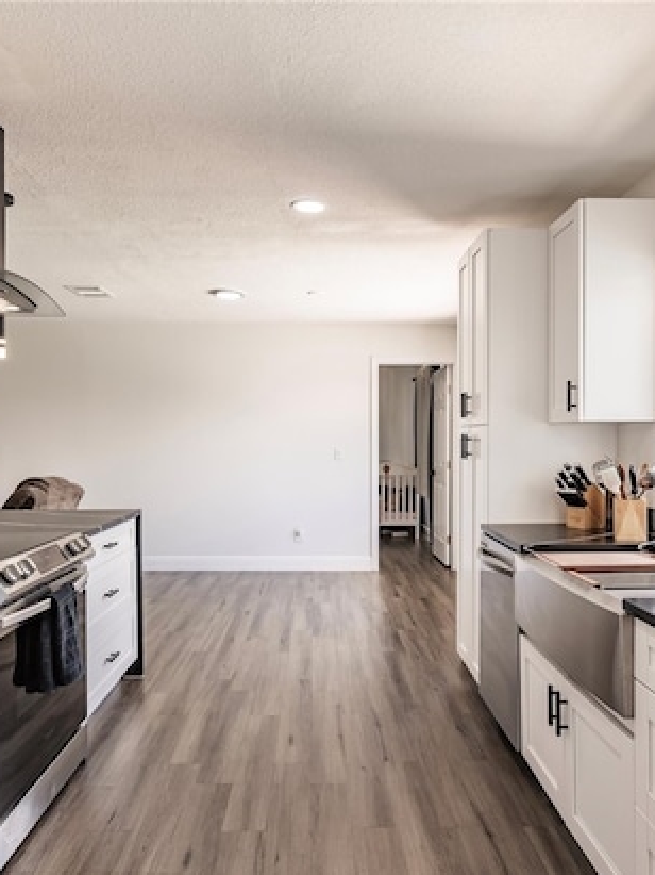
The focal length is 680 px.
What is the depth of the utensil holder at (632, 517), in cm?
268.6
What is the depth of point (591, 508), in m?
2.96
